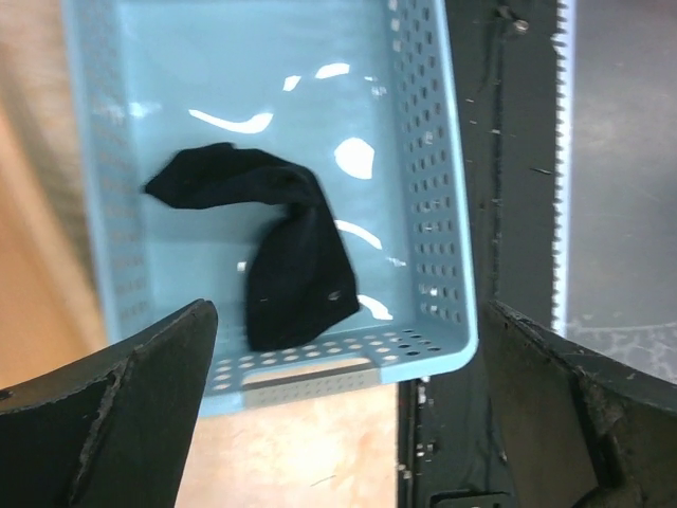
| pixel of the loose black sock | 285,249 |
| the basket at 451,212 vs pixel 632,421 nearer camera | Pixel 632,421 |
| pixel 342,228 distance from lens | 13.6 inches |
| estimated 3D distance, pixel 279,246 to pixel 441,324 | 4.8 inches |
